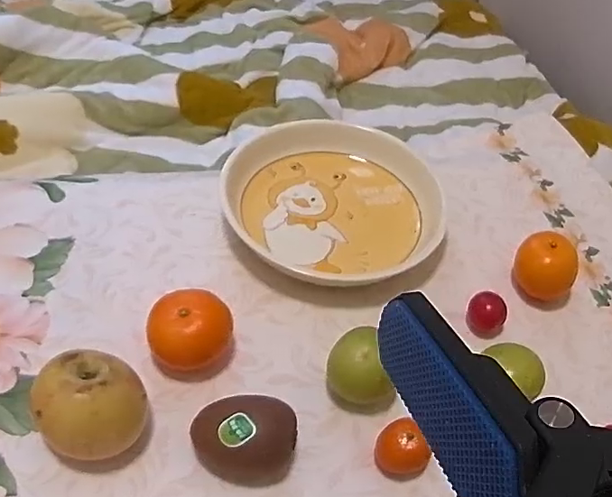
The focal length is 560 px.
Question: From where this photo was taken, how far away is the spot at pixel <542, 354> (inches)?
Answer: I'd estimate 16.7 in.

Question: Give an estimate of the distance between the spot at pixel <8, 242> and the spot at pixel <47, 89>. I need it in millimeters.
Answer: They're about 560 mm apart.

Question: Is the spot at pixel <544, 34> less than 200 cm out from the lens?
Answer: Yes

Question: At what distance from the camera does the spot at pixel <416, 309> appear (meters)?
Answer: Maybe 0.113 m.

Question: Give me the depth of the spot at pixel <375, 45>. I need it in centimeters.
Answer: 108.3 cm from the camera.

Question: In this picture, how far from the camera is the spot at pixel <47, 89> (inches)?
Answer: Maybe 34.5 in.

